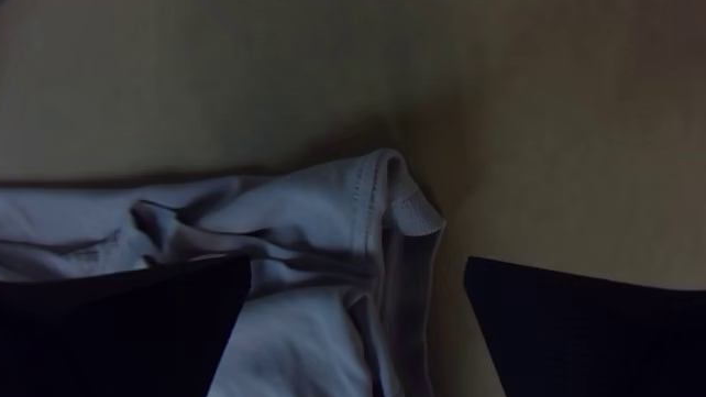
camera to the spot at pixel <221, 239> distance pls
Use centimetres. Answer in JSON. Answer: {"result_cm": 17.5}
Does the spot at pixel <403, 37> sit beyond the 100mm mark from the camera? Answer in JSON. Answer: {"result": true}
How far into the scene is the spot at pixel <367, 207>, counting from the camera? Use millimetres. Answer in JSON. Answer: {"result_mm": 149}
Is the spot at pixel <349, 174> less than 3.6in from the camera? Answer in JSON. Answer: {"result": false}
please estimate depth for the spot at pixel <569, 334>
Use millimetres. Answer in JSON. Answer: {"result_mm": 63}
